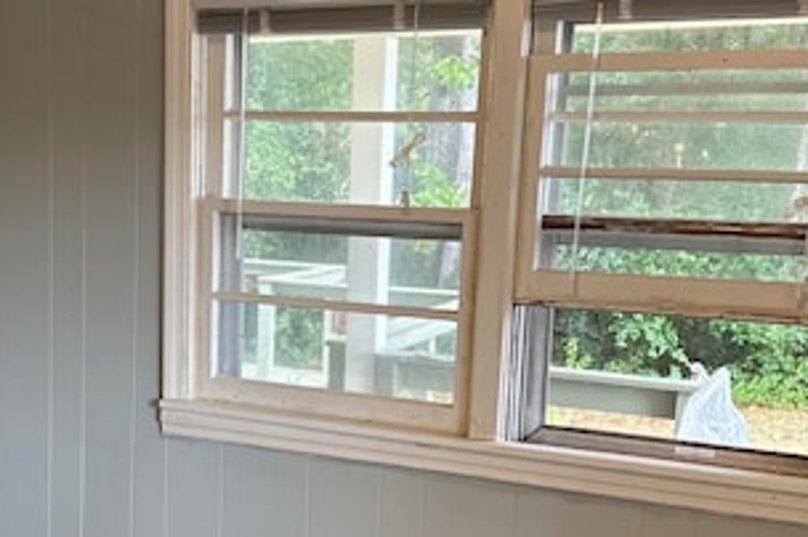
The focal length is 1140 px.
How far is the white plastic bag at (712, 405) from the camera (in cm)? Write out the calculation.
Opposite edges: (699, 363), (699, 444)
Real size ≈ 16.7 cm
Size in the image = 444 - 363 = 81 px
Depth = focal length × real size / size in the image = 1140 × 16.7 / 81 = 235.0 cm
